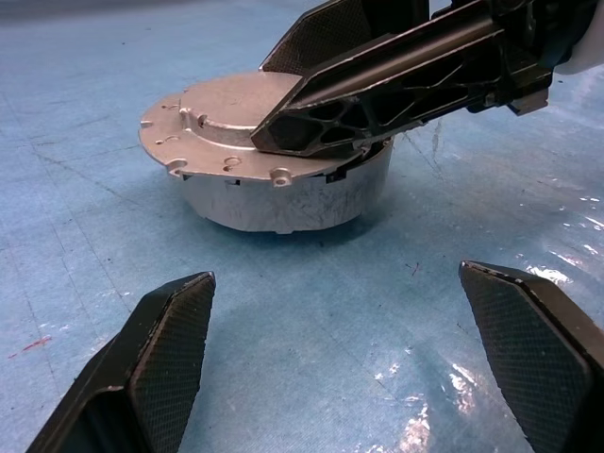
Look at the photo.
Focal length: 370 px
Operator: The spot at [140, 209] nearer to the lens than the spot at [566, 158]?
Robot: Yes.
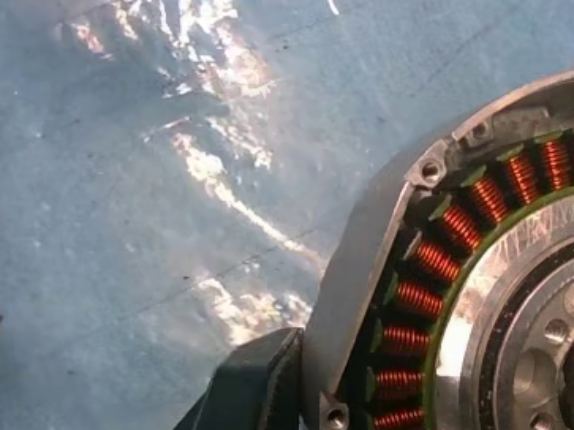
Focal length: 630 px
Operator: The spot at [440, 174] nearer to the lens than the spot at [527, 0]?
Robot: Yes.
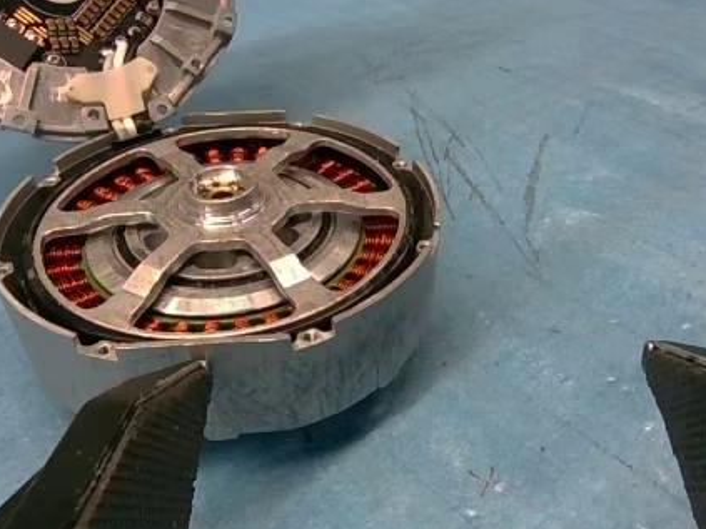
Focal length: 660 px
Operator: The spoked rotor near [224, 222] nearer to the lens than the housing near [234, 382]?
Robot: No.
